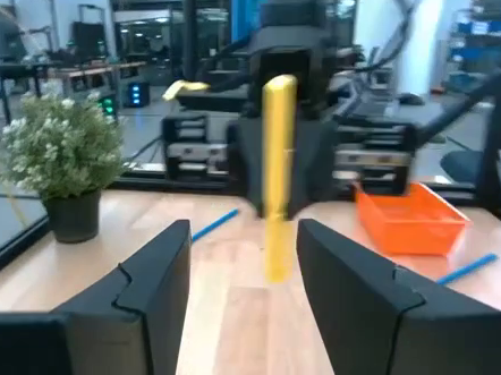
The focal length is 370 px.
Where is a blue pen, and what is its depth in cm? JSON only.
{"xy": [489, 257], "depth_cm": 48.8}
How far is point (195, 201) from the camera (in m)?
0.691
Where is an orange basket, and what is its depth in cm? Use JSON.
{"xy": [413, 223], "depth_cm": 48.1}
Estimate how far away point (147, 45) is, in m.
4.888
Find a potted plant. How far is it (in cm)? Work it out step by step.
Location: (58, 158)
Edges: (34, 191), (108, 119)
Size in pixels = √((108 − 34)² + (191 − 119)²) = 103 px
True size ≈ 13.4 cm
Depth = focal length × true size ÷ size in pixels = 370 × 13.4 ÷ 103 = 48.1 cm
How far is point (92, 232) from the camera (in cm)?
55.4
